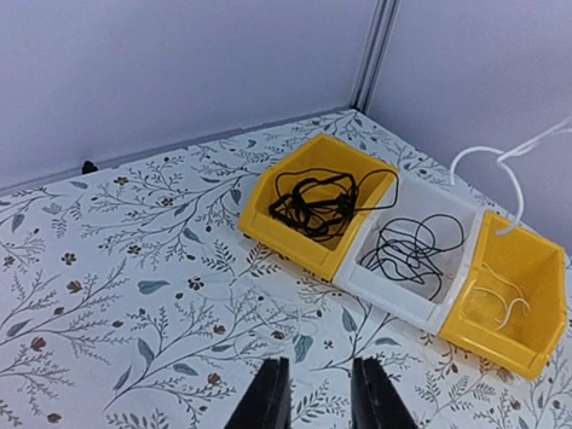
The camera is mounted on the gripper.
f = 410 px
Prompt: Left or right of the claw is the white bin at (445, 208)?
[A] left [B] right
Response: B

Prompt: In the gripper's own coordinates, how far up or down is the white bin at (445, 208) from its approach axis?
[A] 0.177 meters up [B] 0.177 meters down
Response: B

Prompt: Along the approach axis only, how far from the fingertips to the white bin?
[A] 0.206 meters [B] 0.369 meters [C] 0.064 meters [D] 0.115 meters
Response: B

